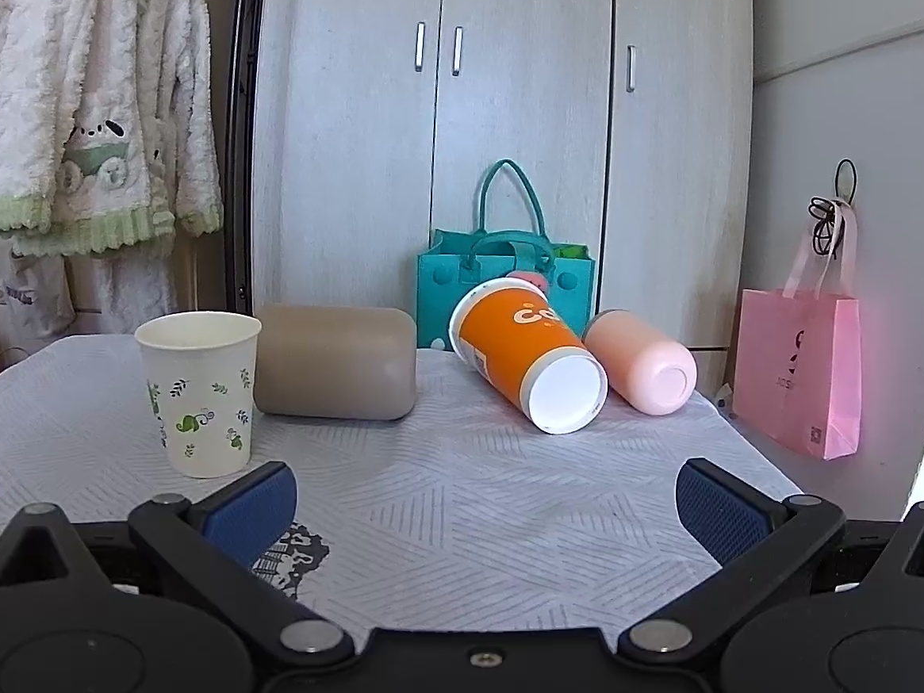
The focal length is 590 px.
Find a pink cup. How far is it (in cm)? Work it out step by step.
Pixel: (646, 365)
Edges: (619, 393), (658, 331)
Size in pixels = √((658 − 619)² + (393 − 331)²) = 73 px
Physical size ≈ 5.5 cm
Depth = focal length × physical size ÷ size in pixels = 590 × 5.5 ÷ 73 = 44.5 cm
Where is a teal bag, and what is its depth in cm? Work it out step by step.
Pixel: (457, 264)
Edges: (417, 259), (569, 244)
Size in pixels = √((569 − 417)² + (259 − 244)²) = 153 px
Physical size ≈ 26.4 cm
Depth = focal length × physical size ÷ size in pixels = 590 × 26.4 ÷ 153 = 101.8 cm
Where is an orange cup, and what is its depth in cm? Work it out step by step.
Pixel: (505, 328)
Edges: (496, 389), (563, 322)
Size in pixels = √((563 − 496)² + (389 − 322)²) = 95 px
Physical size ≈ 6.6 cm
Depth = focal length × physical size ÷ size in pixels = 590 × 6.6 ÷ 95 = 41.0 cm
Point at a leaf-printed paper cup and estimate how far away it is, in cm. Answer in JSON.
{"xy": [197, 357], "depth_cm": 26.5}
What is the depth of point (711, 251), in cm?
122.0
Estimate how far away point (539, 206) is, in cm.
109.5
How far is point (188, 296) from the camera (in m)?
1.173
